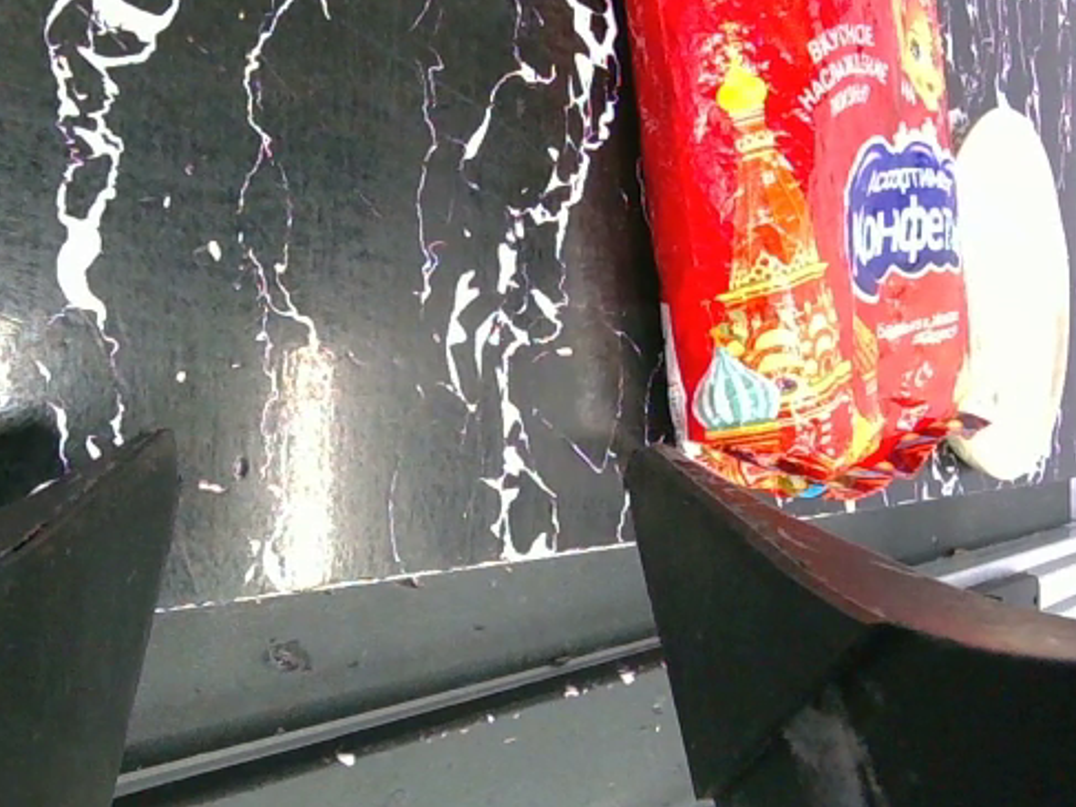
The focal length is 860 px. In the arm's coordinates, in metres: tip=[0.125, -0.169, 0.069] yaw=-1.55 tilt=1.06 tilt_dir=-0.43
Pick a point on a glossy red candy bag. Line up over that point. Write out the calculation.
Glossy red candy bag: at (785, 36)
Spot straight below the gripper: (234, 444)
Error right in the picture ~ 0.163 m
Error up in the picture ~ 0.126 m
Picture right, in the arm's axes = (cos(yaw), sin(yaw)) = (cos(-1.55), sin(-1.55)) = (0.021, -1.000)
Picture up, in the arm's axes = (-sin(yaw), cos(yaw)) = (1.000, 0.021)
Move = error right * picture right + error up * picture up = 0.163 * (0.021, -1.000) + 0.126 * (1.000, 0.021) = (0.129, -0.160) m
Target = tip + move = (0.125, -0.169) + (0.129, -0.160) = (0.254, -0.329) m
Length of the move = sqrt(0.129**2 + (-0.160)**2) = 0.206 m
Already lined up (within 0.02 m)? 0.206 >= 0.02, so no
